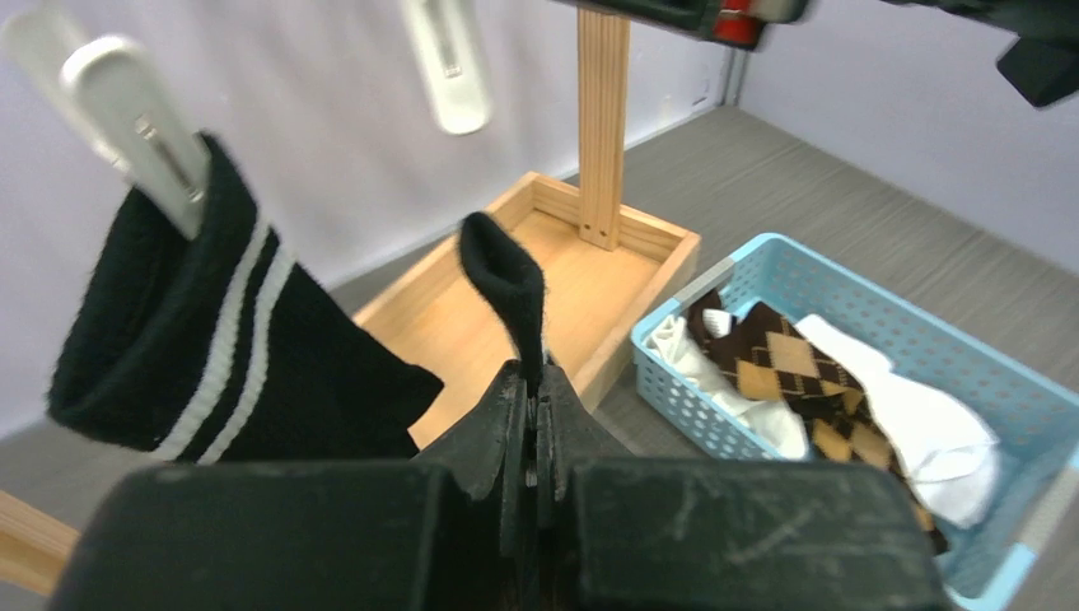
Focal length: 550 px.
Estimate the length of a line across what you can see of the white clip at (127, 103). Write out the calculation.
True span ≈ 1.9 cm
Endpoints: (87, 141), (157, 77)
Span in the image = √((157 - 87)² + (141 - 77)²) = 95 px
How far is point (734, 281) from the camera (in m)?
0.548
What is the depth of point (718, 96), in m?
0.893
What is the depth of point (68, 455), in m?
0.518
